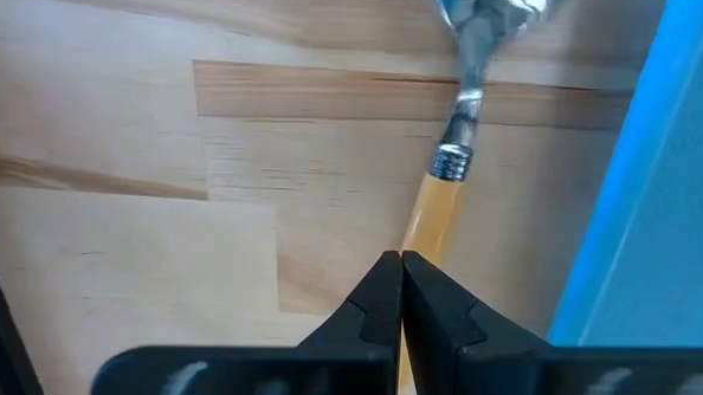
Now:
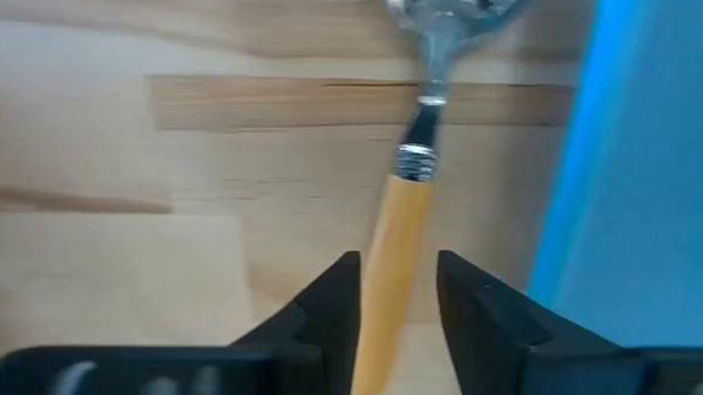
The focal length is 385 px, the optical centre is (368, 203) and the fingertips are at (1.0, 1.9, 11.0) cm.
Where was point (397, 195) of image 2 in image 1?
[431, 194]
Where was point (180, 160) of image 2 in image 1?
[219, 147]
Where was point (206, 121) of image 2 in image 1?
[247, 109]
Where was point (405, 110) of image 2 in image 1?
[444, 108]
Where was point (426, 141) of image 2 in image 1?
[463, 141]
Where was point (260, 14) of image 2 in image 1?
[309, 4]
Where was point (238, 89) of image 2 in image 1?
[281, 78]
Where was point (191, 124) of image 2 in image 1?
[232, 112]
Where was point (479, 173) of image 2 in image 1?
[514, 174]
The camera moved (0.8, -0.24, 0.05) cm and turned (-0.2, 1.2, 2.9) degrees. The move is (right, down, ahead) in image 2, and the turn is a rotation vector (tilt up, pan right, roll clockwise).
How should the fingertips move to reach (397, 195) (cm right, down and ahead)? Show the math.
Match in image 1: (431, 194)
Lens distortion: small
Corrected for the turn = (431, 194) rotated by (0.2, -1.2, -2.9) degrees = (422, 190)
Shift in x = 422 − 397 = 25 px
Pixels from centre = 422 − 368 = 54 px
Depth = (focal length × move right − pixels from centre × move ahead) / shift = (385 × 0.8 − 54 × 0.05) / 25 = (308 − 2.7) / 25 = 305.3 / 25 = 12.2 cm
Right of the camera = (x − centre x) × depth / focal length = (397 − 368) × 12.2 / 385 = 0.9 cm
Down from the camera = (y − centre y) × depth / focal length = (195 − 203) × 12.2 / 385 = -0.3 cm
Offset = (right, down, depth) − fingertips = (0.9, -0.3, 12.2) − (1.0, 1.9, 11.0) = (-0.1, -2.2, 1.2) cm
Between the fingers? no
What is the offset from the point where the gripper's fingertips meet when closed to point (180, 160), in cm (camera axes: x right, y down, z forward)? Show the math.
Match in image 1: (219, 147)
Lens distortion: small
Corrected for the turn = (219, 147) rotated by (0.2, -1.2, -2.9) degrees = (207, 153)
Shift in x = 207 − 180 = 27 px
Pixels from centre = 207 − 368 = -161 px
Depth = (focal length × move right − pixels from centre × move ahead) / shift = (385 × 0.8 − (-161) × 0.05) / 27 = (308 − (-8.05)) / 27 = 316.05 / 27 = 11.7 cm
Right of the camera = (x − centre x) × depth / focal length = (180 − 368) × 11.7 / 385 = -5.7 cm
Down from the camera = (y − centre y) × depth / focal length = (160 − 203) × 11.7 / 385 = -1.3 cm
Offset = (right, down, depth) − fingertips = (-5.7, -1.3, 11.7) − (1.0, 1.9, 11.0) = (-6.7, -3.2, 0.7) cm
Between the fingers? no
